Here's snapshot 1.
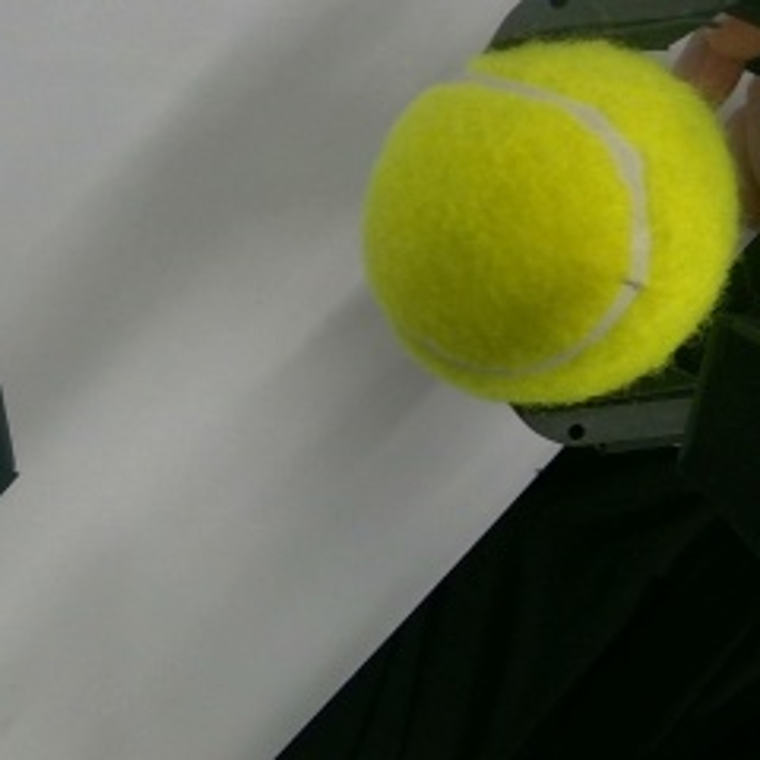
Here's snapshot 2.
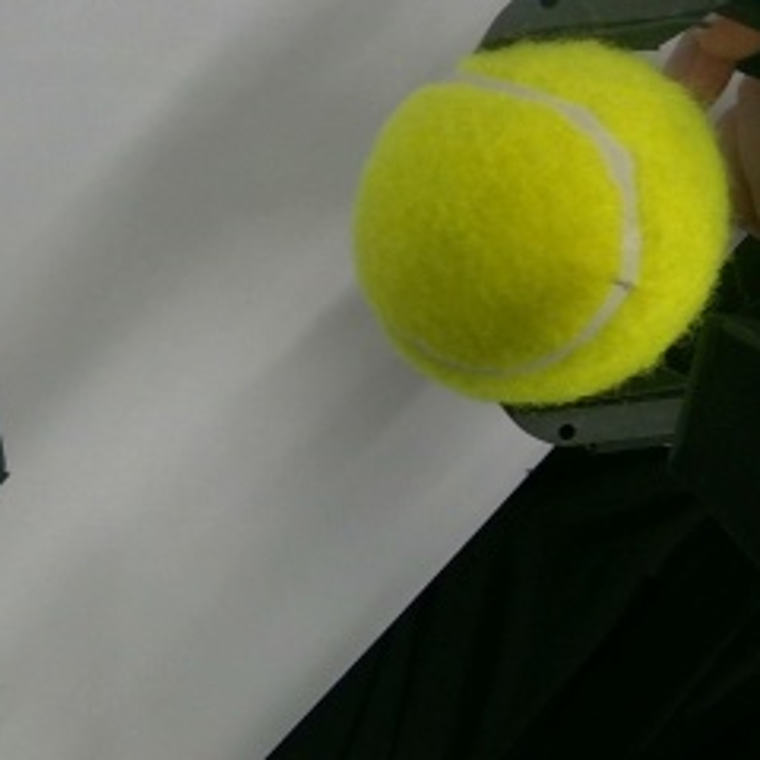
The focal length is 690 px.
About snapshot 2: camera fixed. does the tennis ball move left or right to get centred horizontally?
Left
